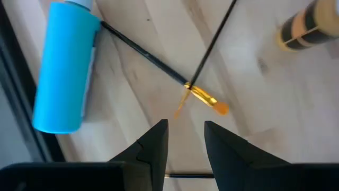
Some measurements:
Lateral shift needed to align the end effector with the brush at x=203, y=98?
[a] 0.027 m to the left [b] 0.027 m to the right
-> b
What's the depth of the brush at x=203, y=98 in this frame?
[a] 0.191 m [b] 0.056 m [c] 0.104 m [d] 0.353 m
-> a
